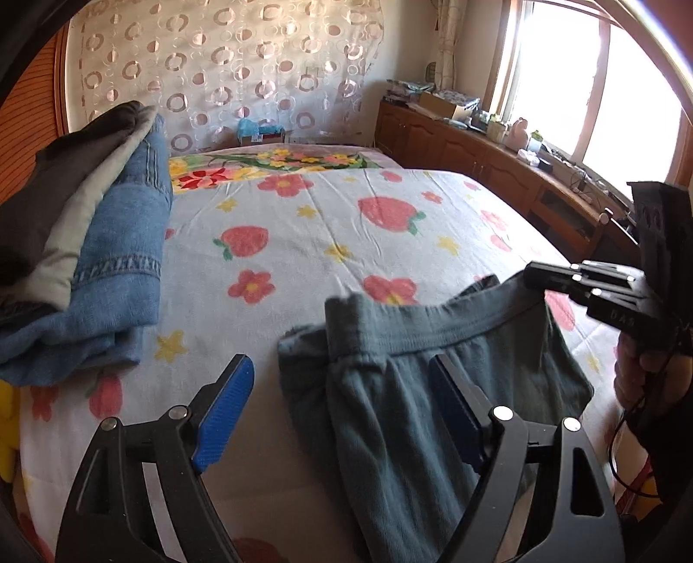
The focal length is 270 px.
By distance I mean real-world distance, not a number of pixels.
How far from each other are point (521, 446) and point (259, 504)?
0.112 meters

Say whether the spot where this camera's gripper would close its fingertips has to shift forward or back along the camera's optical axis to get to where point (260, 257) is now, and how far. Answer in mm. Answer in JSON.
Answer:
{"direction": "forward", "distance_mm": 69}

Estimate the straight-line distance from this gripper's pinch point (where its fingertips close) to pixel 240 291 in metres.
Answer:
0.089

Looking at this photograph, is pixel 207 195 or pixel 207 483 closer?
pixel 207 483

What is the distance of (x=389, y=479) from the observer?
0.305ft

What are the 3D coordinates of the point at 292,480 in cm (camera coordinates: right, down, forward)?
(-2.3, 8.9, 10.4)

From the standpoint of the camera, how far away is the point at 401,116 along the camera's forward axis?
1.542 m

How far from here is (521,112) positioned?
118.8 cm

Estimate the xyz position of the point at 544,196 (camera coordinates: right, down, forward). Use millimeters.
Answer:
(954, -458, 939)

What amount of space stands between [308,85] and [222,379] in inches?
75.12

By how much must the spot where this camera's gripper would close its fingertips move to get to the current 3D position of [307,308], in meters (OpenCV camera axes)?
(-0.022, -0.025, 0.042)

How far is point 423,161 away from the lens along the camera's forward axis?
1.543 meters

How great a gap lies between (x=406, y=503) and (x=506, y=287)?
160 millimetres

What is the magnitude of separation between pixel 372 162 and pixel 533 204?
0.803 metres

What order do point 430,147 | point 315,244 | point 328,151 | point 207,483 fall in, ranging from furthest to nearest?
point 430,147
point 328,151
point 315,244
point 207,483

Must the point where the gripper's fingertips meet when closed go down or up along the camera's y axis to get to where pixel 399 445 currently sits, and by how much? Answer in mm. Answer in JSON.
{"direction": "down", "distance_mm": 33}

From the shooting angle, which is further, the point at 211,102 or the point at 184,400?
the point at 211,102

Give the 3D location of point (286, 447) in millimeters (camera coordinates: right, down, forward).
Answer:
(-27, 75, 114)

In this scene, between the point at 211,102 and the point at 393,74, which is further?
the point at 393,74

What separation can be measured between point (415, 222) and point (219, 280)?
19.8cm

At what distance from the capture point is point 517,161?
0.989 meters

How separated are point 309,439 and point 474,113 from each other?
1.975 metres

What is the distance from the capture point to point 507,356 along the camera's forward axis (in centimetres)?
15.0

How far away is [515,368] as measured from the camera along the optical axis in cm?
14.6

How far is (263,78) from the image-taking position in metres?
1.234

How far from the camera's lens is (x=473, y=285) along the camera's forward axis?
0.194m

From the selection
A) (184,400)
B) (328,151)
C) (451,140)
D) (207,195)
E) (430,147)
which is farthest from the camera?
(430,147)
